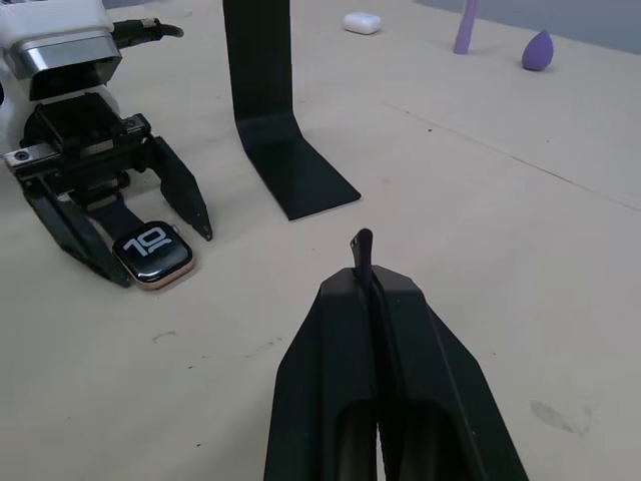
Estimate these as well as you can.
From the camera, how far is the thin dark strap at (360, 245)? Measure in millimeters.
96 millimeters
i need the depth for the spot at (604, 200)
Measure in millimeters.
278 millimeters
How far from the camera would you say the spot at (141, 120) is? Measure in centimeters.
24.3 centimeters
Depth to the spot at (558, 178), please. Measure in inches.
11.8 inches
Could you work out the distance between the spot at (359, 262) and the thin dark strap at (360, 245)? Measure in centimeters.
0.6 centimeters
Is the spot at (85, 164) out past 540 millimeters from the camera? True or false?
false
